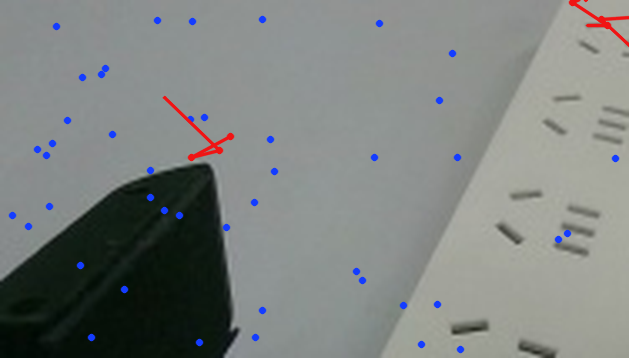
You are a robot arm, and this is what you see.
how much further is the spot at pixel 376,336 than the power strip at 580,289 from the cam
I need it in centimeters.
3.2

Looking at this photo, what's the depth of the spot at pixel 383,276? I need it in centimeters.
20.0

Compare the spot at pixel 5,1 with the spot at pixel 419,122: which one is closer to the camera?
spot at pixel 419,122

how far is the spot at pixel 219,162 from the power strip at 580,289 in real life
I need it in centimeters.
13.0

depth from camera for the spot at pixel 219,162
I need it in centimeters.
24.4

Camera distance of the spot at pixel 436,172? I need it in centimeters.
22.9

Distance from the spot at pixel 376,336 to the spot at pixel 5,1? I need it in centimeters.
23.5

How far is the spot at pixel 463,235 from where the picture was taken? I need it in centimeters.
16.9

